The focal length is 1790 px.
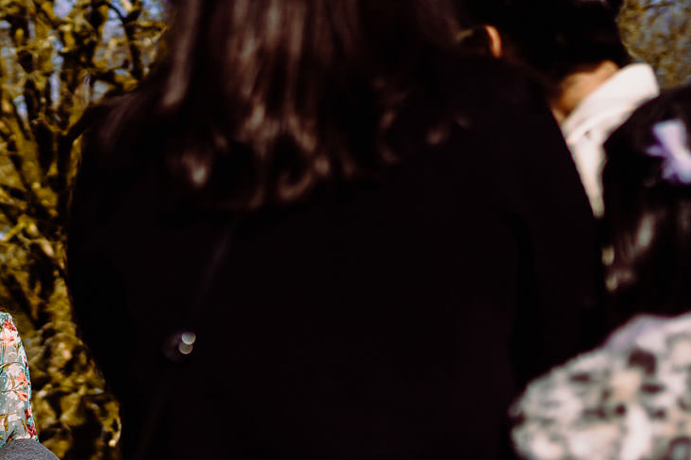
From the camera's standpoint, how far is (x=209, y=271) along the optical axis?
187cm

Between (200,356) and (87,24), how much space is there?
13.1 metres

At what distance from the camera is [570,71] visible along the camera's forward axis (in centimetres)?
266

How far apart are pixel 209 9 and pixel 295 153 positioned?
0.21 metres

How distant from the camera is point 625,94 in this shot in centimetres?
256

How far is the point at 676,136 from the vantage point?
2228 millimetres

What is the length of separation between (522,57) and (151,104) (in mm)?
857

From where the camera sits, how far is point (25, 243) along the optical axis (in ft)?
46.6

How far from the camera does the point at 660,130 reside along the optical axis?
7.35ft

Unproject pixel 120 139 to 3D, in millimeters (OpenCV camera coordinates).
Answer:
(-252, -101, 2000)

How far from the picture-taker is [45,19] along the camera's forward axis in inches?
573

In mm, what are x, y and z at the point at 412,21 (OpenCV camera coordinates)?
(71, -224, 1944)

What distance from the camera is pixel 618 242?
2.22 metres

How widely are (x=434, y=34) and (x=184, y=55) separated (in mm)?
271

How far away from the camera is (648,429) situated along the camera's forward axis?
201cm

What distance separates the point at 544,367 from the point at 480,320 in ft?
0.40

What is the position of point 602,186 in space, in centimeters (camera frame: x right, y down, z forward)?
(32, -5, 228)

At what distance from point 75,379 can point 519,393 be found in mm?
12062
